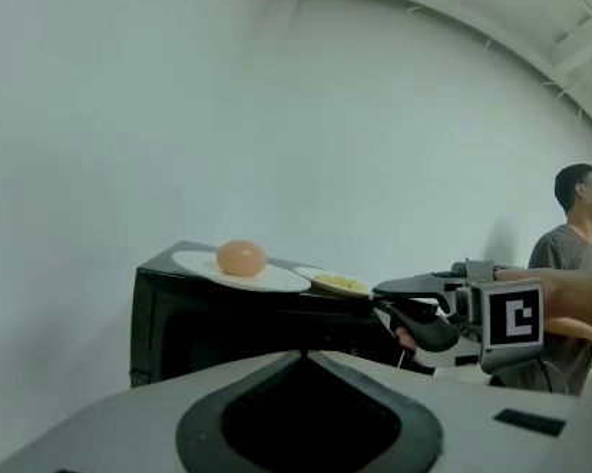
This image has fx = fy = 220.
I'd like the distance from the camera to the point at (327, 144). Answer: It's 92.0 centimetres away.
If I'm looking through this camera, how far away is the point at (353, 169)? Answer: I'd estimate 92.0 centimetres.
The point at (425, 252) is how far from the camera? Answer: Close to 91.2 centimetres.
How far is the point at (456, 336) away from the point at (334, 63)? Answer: Looks like 123.7 centimetres.
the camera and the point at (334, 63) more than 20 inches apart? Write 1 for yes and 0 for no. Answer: 1
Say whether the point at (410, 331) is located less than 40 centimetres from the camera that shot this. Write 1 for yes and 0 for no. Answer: 1
